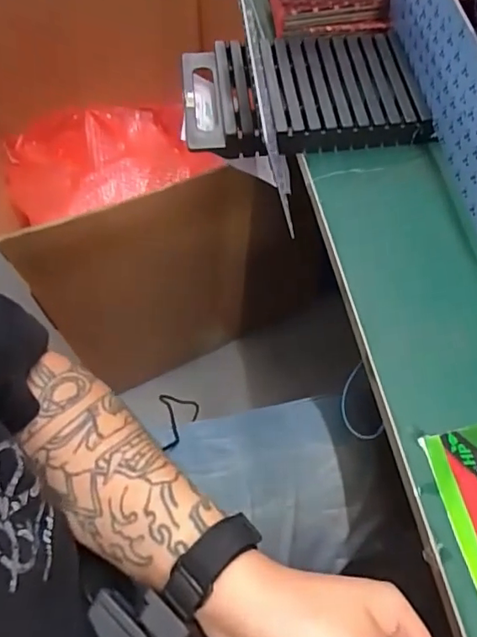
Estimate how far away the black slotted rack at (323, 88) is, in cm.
53.7
